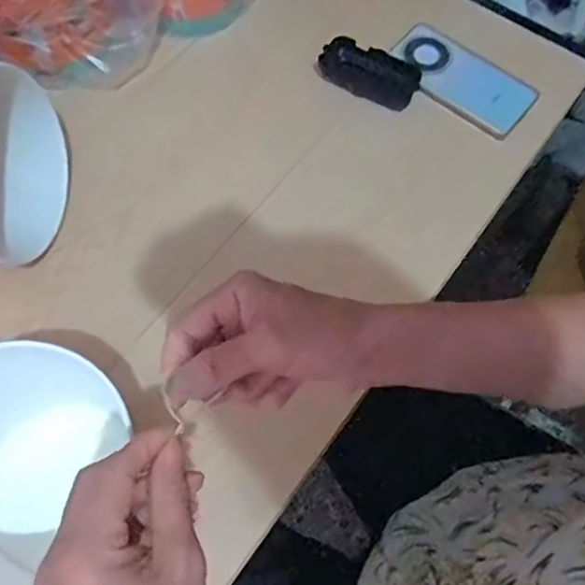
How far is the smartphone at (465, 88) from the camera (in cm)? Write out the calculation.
Edges: (399, 41), (522, 117)
Physical size across the line of sight ~ 16.4 cm
Apparent size = sqrt((522 - 399)**2 + (117 - 41)**2) = 145 px
Focal length ~ 590 px
Depth = focal length * physical size / apparent size = 590 * 16.4 / 145 = 66.7 cm
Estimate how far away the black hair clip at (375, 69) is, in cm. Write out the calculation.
Edges: (320, 53), (415, 91)
Physical size across the line of sight ~ 11.4 cm
Apparent size = sqrt((415 - 320)**2 + (91 - 53)**2) = 102 px
Depth = focal length * physical size / apparent size = 590 * 11.4 / 102 = 65.9 cm
